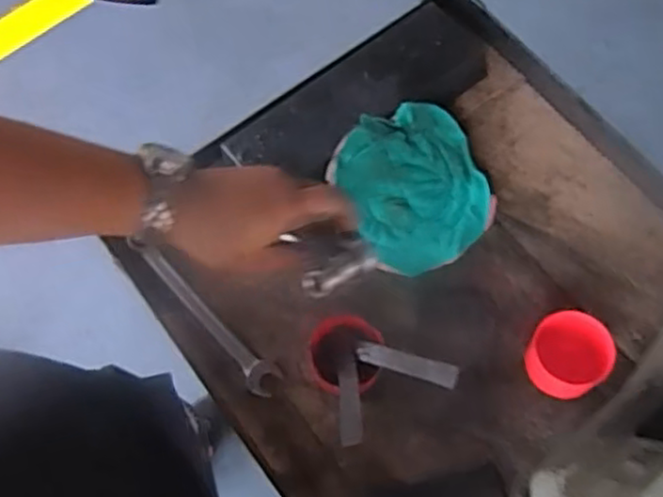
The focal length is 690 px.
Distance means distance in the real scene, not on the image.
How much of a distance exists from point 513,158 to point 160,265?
370 mm

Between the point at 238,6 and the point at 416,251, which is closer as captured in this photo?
the point at 416,251

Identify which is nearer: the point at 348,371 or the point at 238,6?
the point at 348,371

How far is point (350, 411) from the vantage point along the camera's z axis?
0.540m

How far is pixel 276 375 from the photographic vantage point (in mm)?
623

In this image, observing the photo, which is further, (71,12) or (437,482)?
(71,12)

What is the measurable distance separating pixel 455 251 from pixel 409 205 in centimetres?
6.4

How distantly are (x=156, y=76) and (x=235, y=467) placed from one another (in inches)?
41.80

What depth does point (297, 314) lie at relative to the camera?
25.54 inches

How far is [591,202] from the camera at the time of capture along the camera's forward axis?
685 millimetres

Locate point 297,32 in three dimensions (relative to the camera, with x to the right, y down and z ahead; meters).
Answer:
(-0.091, -0.581, 1.866)

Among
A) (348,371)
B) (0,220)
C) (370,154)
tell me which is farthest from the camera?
(370,154)

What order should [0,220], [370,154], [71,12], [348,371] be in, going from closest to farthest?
[0,220] < [348,371] < [370,154] < [71,12]

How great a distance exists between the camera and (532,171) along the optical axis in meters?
0.705

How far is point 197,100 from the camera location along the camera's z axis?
1886mm

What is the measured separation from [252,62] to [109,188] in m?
1.489

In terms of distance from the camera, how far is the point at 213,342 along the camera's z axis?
62.5 cm

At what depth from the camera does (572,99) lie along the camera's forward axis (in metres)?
0.710

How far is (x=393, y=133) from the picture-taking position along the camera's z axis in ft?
2.176

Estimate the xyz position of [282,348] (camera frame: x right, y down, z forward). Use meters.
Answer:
(-0.045, 0.092, 0.634)

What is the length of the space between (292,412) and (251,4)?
4.803ft

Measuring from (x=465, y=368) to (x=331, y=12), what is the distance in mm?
1446

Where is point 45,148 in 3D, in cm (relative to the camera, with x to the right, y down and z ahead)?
(-18.9, -6.6, 45.4)
